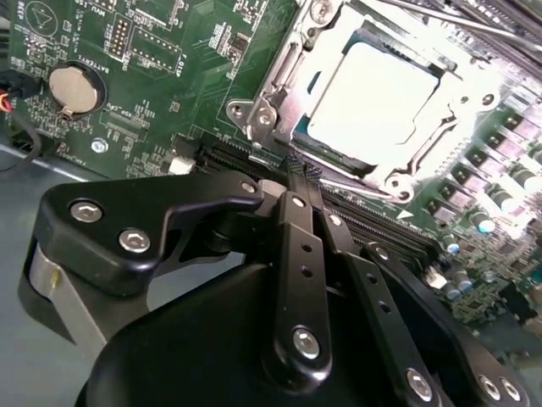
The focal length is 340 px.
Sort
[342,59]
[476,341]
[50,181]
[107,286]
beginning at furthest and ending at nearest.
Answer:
[50,181] → [342,59] → [476,341] → [107,286]

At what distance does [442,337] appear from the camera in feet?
0.294

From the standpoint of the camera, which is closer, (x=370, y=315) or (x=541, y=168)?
(x=370, y=315)

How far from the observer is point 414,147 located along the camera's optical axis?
0.152 metres

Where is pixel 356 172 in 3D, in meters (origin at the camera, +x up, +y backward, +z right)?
(0.014, -0.161, 0.042)

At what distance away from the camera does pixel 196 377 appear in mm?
56

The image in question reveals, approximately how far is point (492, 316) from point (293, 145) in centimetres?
17.6

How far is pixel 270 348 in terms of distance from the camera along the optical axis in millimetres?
61

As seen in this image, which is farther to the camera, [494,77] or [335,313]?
[494,77]

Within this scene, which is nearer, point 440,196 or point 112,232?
point 112,232

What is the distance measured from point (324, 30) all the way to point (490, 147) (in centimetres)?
9.4

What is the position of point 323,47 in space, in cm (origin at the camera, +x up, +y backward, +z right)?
(6.0, -12.9, 2.1)

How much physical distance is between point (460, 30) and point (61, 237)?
150mm

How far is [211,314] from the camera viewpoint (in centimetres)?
6.8

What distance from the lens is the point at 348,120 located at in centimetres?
14.3

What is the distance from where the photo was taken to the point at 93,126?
15.7cm

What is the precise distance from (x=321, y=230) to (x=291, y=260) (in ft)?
0.118

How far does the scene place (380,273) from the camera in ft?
0.355

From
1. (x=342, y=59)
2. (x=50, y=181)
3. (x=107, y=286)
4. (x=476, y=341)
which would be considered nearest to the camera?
(x=107, y=286)

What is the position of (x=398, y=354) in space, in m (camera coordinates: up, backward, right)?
(-0.031, -0.069, 0.027)

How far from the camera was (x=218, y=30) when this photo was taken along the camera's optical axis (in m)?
0.133

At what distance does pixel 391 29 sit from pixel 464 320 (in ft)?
0.637

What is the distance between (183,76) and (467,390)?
5.64 inches
